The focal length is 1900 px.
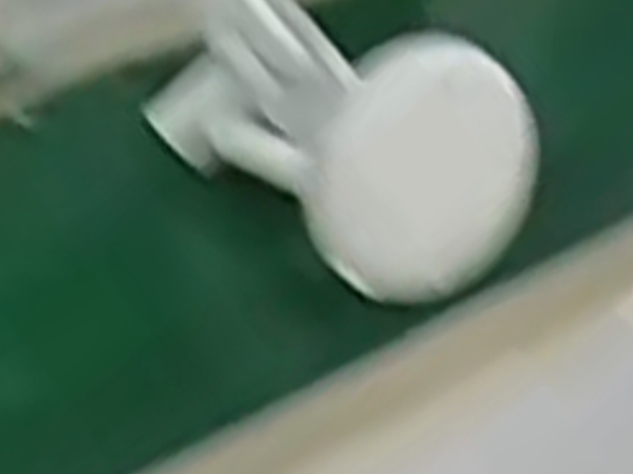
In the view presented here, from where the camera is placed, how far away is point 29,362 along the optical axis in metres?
0.785

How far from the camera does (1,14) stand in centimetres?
102.6

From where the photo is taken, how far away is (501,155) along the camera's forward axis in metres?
0.808

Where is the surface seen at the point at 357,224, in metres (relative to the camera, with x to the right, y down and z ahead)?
(0.017, -0.005, 0.798)

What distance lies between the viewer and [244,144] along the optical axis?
0.892 m

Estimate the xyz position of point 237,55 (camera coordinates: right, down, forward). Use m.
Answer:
(-0.037, -0.084, 0.888)

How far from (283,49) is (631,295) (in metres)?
0.202

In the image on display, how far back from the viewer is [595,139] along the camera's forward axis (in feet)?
4.395

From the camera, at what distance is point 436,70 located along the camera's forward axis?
0.790 meters

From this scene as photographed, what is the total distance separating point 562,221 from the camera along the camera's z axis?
1.342 meters

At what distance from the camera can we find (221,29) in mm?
882

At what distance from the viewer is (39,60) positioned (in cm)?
102.6

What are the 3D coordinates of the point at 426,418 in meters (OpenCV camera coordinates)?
(0.041, 0.068, 0.710)
